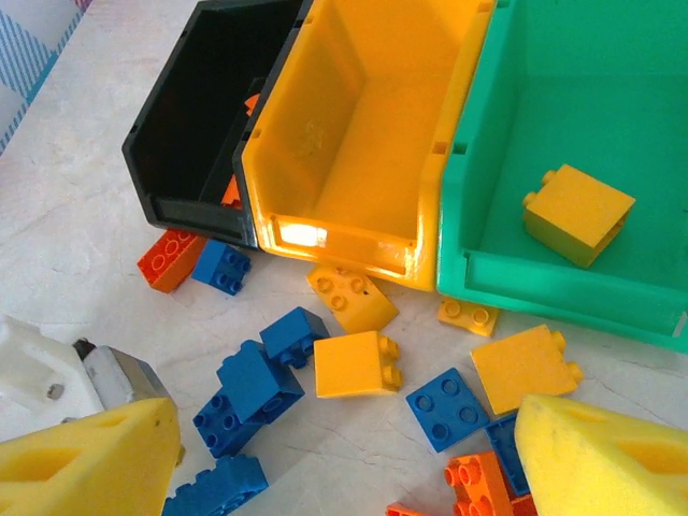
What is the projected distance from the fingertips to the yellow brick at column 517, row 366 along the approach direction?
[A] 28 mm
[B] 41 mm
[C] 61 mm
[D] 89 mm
D
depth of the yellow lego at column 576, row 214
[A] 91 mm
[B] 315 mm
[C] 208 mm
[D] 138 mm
C
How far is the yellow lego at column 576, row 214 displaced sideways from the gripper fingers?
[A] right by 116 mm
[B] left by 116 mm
A
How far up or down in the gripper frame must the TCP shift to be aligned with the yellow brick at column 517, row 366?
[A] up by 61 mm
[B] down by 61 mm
B
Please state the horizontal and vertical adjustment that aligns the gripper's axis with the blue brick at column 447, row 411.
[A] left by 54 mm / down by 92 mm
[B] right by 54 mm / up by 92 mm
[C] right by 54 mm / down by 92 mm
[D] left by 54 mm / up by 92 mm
C
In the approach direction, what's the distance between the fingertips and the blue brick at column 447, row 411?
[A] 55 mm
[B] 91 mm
B
